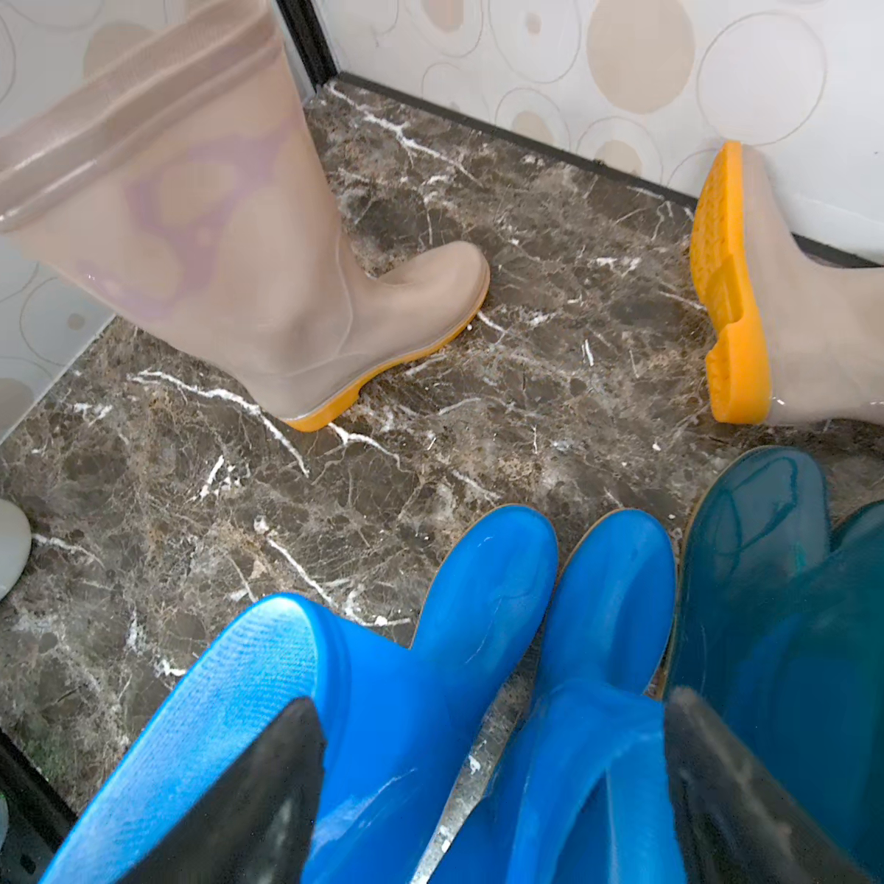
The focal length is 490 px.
Operator: tool tip to the bright blue rain boot @ (402,704), distance please
A: 6.0 cm
B: 11.5 cm
Robot: B
